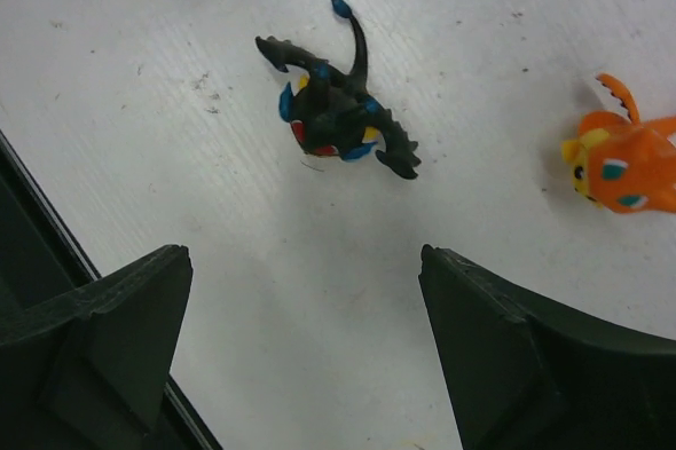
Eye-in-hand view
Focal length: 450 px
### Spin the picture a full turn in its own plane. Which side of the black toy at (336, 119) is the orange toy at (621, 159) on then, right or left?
right

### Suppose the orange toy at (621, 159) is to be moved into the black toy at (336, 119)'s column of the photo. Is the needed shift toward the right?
no

